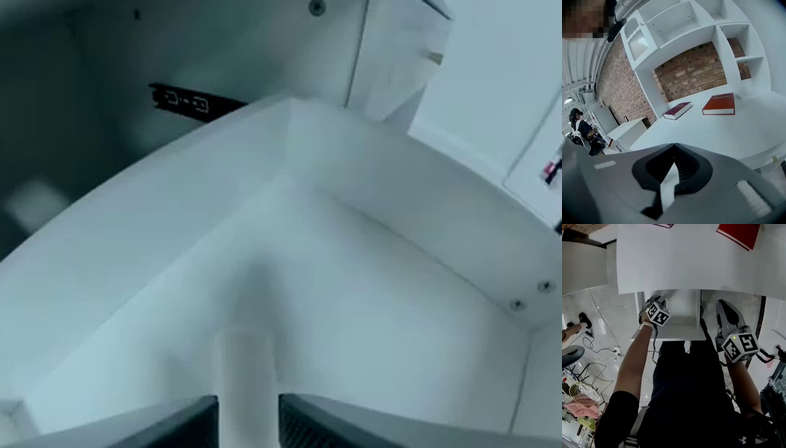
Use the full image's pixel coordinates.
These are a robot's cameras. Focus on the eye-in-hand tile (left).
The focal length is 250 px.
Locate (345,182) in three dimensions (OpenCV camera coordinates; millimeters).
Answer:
(78, -50, 305)

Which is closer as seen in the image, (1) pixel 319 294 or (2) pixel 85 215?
(2) pixel 85 215

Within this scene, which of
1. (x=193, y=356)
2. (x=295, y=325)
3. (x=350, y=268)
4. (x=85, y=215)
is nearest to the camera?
(x=85, y=215)

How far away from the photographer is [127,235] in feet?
0.60

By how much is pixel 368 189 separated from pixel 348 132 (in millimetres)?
69

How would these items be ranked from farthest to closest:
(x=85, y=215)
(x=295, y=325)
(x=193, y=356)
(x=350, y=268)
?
1. (x=350, y=268)
2. (x=295, y=325)
3. (x=193, y=356)
4. (x=85, y=215)

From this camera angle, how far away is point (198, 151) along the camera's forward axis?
0.715ft

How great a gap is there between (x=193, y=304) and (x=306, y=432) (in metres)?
0.16

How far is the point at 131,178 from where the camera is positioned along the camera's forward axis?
0.17 m

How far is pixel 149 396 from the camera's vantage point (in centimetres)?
14.9

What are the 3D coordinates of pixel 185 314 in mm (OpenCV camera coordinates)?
(-85, 81, 200)

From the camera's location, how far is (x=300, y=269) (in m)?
0.24

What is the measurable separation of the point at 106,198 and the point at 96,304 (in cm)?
9.8

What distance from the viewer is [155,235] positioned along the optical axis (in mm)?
208

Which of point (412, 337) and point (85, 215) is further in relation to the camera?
point (412, 337)

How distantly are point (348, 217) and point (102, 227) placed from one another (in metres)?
0.26

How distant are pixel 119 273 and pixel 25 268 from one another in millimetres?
79

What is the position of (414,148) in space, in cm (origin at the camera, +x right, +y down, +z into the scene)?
(13.6, -7.9, 24.6)

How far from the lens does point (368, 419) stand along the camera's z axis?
7.1 centimetres

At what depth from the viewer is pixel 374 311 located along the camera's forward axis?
0.23 meters

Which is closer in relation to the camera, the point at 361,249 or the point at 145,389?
the point at 145,389

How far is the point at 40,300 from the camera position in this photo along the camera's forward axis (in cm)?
12.8

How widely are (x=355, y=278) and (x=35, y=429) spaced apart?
0.34 metres
